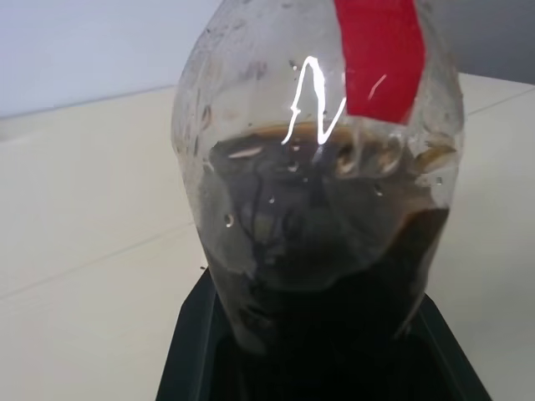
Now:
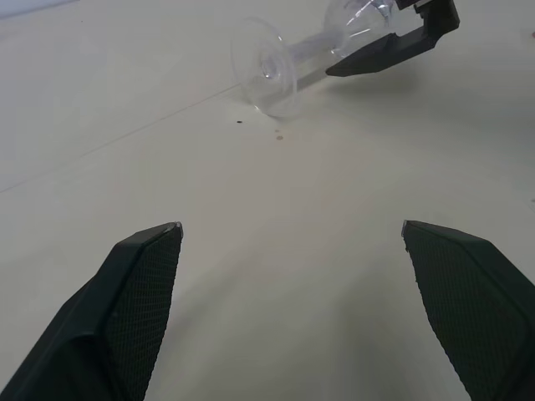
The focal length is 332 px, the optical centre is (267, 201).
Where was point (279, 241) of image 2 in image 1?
out of view
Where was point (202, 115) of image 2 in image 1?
[175, 250]
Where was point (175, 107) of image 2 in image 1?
[150, 233]
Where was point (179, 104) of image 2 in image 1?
[155, 231]
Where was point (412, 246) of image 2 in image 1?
on the gripper
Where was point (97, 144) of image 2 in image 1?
[44, 273]
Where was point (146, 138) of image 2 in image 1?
[101, 273]
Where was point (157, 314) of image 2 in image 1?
on the gripper
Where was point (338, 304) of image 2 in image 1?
out of view
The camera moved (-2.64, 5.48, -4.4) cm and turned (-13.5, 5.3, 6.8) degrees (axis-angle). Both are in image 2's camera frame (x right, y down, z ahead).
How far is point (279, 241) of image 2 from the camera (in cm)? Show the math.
Match in image 1: out of view, so can't triangulate
Depth ≈ 16.1 cm
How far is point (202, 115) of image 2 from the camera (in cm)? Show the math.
Match in image 1: (175, 250)
Lens distortion: small
With the camera's turn undone = (175, 250) rotated by (13.5, -5.3, -6.8) degrees = (144, 184)
Parallax in y = 184 - 115 = 69 px
Pixels from centre = 184 - 201 = -17 px
Depth = (focal length × move down - pixels from centre × move ahead) / parallax = (332 × 5.48 - (-17) × (-4.4)) / 69 = (1819.36 - 74.8) / 69 = 1744.56 / 69 = 25.3 cm
